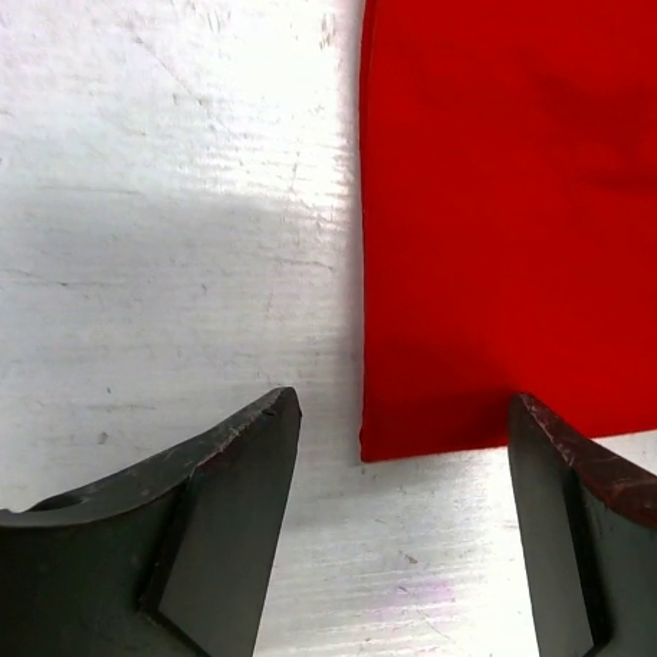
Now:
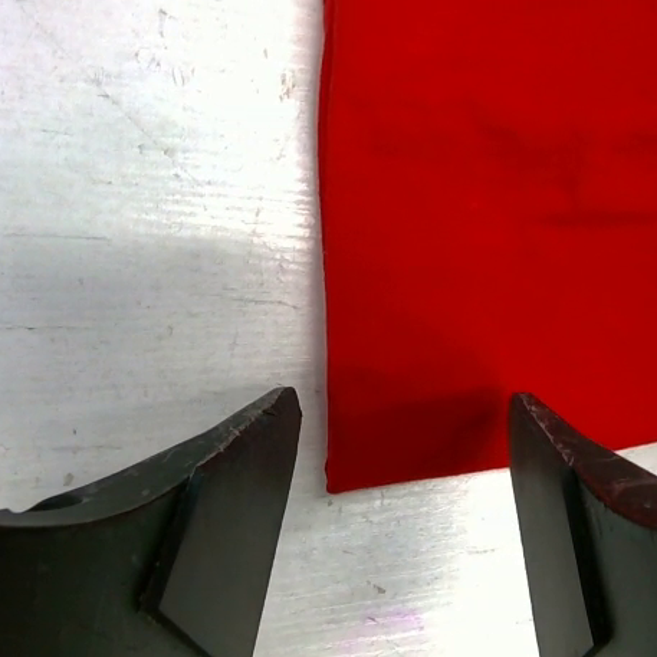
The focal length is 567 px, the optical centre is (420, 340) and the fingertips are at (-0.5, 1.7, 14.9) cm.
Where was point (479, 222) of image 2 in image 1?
[526, 184]
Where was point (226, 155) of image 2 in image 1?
[263, 107]
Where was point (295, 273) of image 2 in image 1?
[333, 233]
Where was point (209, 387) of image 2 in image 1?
[243, 349]
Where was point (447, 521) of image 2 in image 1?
[483, 493]
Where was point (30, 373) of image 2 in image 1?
[65, 329]
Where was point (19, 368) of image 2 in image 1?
[54, 324]
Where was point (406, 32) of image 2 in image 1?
out of view
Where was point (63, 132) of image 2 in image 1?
[96, 80]
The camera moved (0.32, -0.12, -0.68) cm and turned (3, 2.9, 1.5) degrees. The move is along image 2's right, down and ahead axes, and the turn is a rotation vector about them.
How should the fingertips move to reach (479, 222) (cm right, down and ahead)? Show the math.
Match in image 1: (526, 184)
Lens distortion: small
Corrected for the turn = (526, 184) rotated by (-3, -2.9, -1.5) degrees = (492, 214)
Parallax in x = 492 - 479 = 13 px
Pixels from centre = 492 - 420 = 72 px
Depth = (focal length × move right - pixels from centre × move ahead) / parallax = (567 × 0.32 - 72 × (-0.68)) / 13 = (181.44 - (-48.96)) / 13 = 230.4 / 13 = 17.7 cm
Right of the camera = (x - centre x) × depth / focal length = (479 - 420) × 17.7 / 567 = 1.8 cm
Down from the camera = (y - centre y) × depth / focal length = (222 - 340) × 17.7 / 567 = -3.7 cm
From the fingertips = (right, down, depth) - fingertips = (1.8, -3.7, 17.7) - (-0.5, 1.7, 14.9) = (2.3, -5.4, 2.8) cm
Between the fingers? no
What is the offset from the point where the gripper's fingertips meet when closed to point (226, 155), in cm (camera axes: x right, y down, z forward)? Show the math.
Match in image 1: (263, 107)
Lens distortion: small
Corrected for the turn = (263, 107) rotated by (-3, -2.9, -1.5) degrees = (229, 142)
Parallax in y = 142 - 155 = -13 px
Pixels from centre = 142 - 340 = -198 px
Depth = (focal length × move down - pixels from centre × move ahead) / parallax = (567 × (-0.12) - (-198) × (-0.68)) / (-13) = (-68.04 - 134.64) / (-13) = -202.68 / (-13) = 15.6 cm
Right of the camera = (x - centre x) × depth / focal length = (226 - 420) × 15.6 / 567 = -5.3 cm
Down from the camera = (y - centre y) × depth / focal length = (155 - 340) × 15.6 / 567 = -5.1 cm
From the fingertips = (right, down, depth) - fingertips = (-5.3, -5.1, 15.6) - (-0.5, 1.7, 14.9) = (-4.8, -6.8, 0.7) cm
Between the fingers? no
